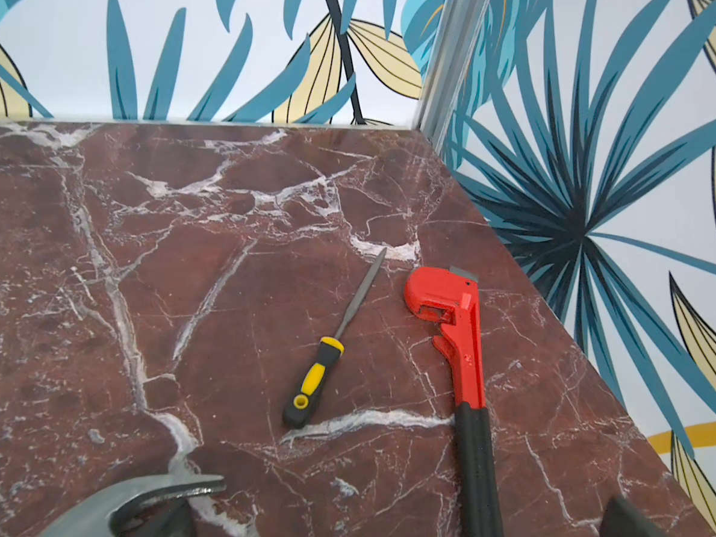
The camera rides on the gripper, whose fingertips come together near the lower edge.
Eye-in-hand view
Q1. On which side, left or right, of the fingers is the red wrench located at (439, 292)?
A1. right

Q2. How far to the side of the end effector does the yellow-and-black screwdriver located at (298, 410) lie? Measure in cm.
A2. Looks like 5.8 centimetres left.

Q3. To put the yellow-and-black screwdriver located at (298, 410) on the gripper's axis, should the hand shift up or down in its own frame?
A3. It's down in the gripper's frame.

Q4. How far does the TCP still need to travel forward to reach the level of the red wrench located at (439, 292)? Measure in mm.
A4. Roughly 219 millimetres.

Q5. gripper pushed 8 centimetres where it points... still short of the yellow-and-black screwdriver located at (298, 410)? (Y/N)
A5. Y

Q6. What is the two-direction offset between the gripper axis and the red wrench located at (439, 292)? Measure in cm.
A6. Move 3.2 centimetres right and 5.8 centimetres down.

